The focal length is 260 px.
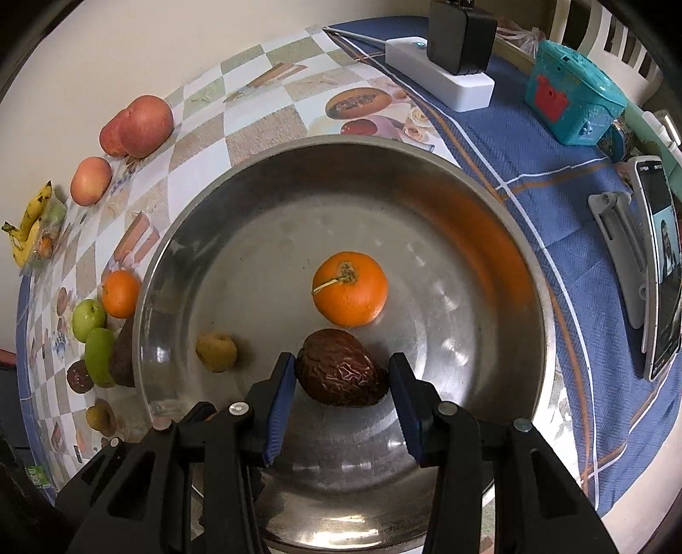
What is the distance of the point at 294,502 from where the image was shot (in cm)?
11.2

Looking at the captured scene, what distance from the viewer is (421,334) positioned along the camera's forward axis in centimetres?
13.2

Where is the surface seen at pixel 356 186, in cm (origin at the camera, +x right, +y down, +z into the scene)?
(1.0, -6.4, 14.7)

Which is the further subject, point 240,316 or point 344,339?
point 240,316

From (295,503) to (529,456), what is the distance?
124 mm

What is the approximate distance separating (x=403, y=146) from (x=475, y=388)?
0.444 ft

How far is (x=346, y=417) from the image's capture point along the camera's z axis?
0.130m

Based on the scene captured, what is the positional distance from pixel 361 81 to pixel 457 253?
17.3 cm

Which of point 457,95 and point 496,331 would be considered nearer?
point 496,331

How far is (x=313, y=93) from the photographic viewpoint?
17.7 cm

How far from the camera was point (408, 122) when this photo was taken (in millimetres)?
156

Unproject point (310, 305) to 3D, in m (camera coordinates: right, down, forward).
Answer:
(-0.017, 0.007, 0.147)

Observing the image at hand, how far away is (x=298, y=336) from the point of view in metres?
0.144

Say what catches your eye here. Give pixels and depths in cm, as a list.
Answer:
- steel bowl [489,212]: 11.0 cm
- wrinkled brown avocado [338,368]: 10.7 cm
- small yellow-brown fruit [216,351]: 12.9 cm
- power strip [443,79]: 14.7 cm

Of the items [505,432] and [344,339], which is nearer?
[505,432]

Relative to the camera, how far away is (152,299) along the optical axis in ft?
0.448

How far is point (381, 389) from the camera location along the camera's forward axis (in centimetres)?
11.2

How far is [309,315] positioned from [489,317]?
3.87 inches
